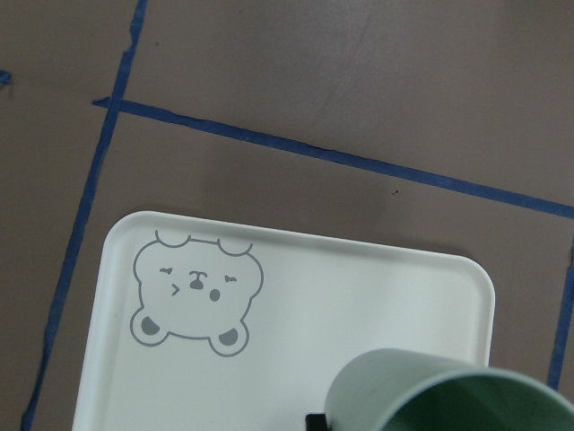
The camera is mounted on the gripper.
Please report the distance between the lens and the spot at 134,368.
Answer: 32.3 centimetres
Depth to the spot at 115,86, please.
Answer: 33.9 centimetres
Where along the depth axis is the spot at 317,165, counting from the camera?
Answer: 34.1 centimetres
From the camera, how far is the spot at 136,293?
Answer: 32.7 centimetres
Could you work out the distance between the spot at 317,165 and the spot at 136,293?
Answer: 17.7 centimetres
